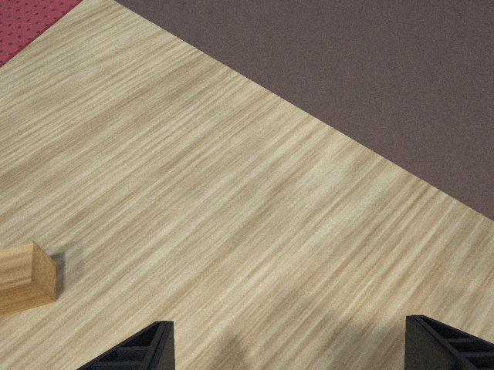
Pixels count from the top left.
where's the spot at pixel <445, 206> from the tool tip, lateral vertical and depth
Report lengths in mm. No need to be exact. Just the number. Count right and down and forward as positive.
(92, -24, 94)
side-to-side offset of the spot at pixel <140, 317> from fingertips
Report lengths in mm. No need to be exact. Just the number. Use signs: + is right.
-59
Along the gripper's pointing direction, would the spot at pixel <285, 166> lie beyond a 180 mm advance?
No.
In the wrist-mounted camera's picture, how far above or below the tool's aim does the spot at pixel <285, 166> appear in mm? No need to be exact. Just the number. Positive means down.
-43
